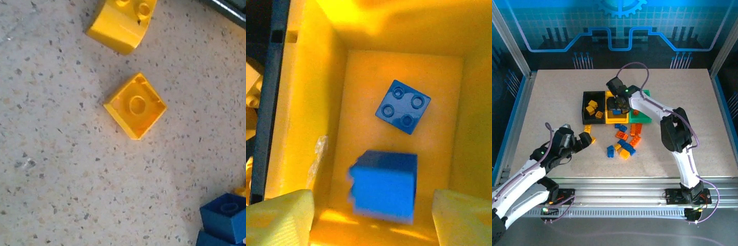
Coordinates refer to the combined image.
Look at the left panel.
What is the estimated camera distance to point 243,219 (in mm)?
208

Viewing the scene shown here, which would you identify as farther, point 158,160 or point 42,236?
point 158,160

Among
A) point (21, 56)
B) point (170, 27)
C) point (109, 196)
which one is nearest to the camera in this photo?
point (21, 56)

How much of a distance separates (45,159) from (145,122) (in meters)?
0.066

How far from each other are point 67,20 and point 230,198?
6.98 inches

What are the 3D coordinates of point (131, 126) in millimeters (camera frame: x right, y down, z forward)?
(5, 2, 189)

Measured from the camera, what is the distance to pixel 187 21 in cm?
22.9

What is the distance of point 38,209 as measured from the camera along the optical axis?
0.175m

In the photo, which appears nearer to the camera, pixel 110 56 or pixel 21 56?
pixel 21 56

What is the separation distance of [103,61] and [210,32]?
10.1 centimetres

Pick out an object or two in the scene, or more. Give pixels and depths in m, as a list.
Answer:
- small yellow lego (136, 105): 0.192 m

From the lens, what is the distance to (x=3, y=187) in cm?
16.7

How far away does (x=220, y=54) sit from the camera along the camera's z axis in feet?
0.803

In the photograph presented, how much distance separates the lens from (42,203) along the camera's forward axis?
0.176 metres

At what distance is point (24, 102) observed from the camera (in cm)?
17.2

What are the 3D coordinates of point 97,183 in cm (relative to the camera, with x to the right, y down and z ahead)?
(-1.6, 3.8, 19.2)

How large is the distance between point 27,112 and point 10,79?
2.0cm

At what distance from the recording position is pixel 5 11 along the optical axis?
168 millimetres
